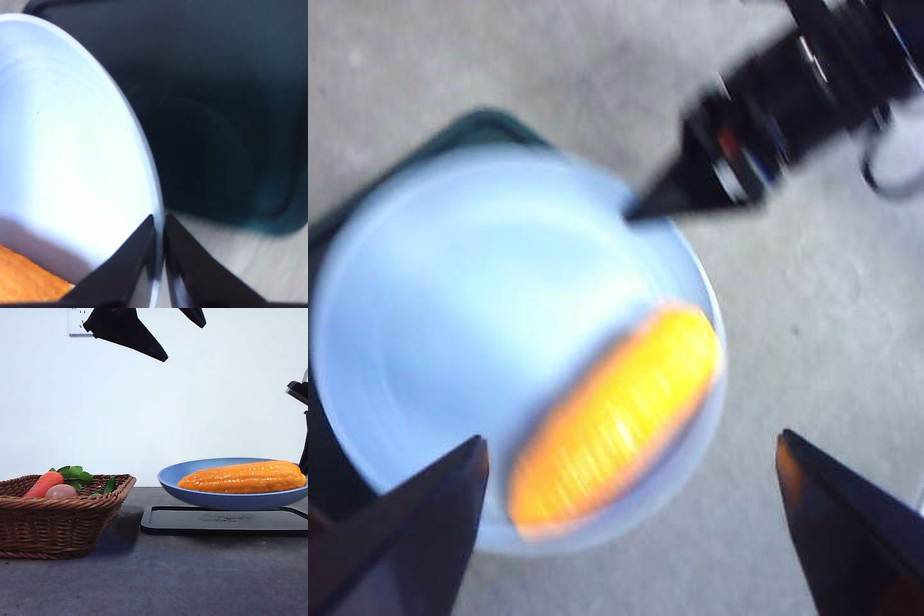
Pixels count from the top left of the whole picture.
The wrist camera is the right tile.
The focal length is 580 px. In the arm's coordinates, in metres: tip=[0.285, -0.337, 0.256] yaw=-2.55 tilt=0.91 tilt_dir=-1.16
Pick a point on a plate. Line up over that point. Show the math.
Plate: pixel (471, 296)
Going straight down, the gripper lands at: (545, 574)
Error right in the picture ≈ -0.055 m
Error up in the picture ≈ 0.130 m
Picture right, in the arm's axes = (cos(yaw), sin(yaw)) = (cos(-2.55), sin(-2.55)) = (-0.830, -0.558)
Picture up, in the arm's axes = (-sin(yaw), cos(yaw)) = (0.558, -0.830)
Move = error right × picture right + error up × picture up = -0.055 × (-0.830, -0.558) + 0.130 × (0.558, -0.830) = (0.118, -0.077) m
New position = tip + move = (0.285, -0.337) + (0.118, -0.077) = (0.403, -0.414) m
Length of the move = √(0.118² + (-0.077)²) = 0.141 m
Lined up already (within 0.02 m)? 0.141 ≥ 0.02, so no
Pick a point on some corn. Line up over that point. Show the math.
Corn: pixel (614, 418)
Going straight down, the gripper lands at: (545, 574)
Error right in the picture ≈ 0.025 m
Error up in the picture ≈ 0.068 m
Picture right, in the arm's axes = (cos(yaw), sin(yaw)) = (cos(-2.55), sin(-2.55)) = (-0.830, -0.558)
Picture up, in the arm's axes = (-sin(yaw), cos(yaw)) = (0.558, -0.830)
Move = error right × picture right + error up × picture up = 0.025 × (-0.830, -0.558) + 0.068 × (0.558, -0.830) = (0.017, -0.070) m
New position = tip + move = (0.285, -0.337) + (0.017, -0.070) = (0.302, -0.407) m
Length of the move = √(0.017² + (-0.070)²) = 0.072 m
Lined up already (within 0.02 m)? 0.072 ≥ 0.02, so no
